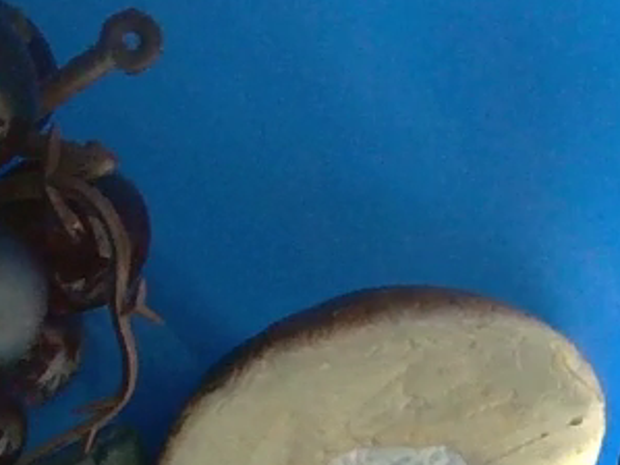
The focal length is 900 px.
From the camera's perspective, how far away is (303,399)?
133mm

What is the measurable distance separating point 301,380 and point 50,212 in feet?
0.149

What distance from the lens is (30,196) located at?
0.342ft

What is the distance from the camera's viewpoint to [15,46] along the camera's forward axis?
0.102 m

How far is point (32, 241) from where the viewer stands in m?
0.103

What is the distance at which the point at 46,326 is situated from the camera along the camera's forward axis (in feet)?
0.352

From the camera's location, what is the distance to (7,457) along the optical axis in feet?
0.357

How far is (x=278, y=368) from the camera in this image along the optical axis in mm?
132

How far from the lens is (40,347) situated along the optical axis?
108mm

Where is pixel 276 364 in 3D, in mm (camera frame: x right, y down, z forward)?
(-5, 19, 131)

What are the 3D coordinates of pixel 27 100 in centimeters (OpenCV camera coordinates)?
(-3.0, -1.4, 10.2)

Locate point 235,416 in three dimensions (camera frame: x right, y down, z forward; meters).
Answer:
(-0.011, 0.027, 0.133)

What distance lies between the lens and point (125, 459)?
0.141 meters
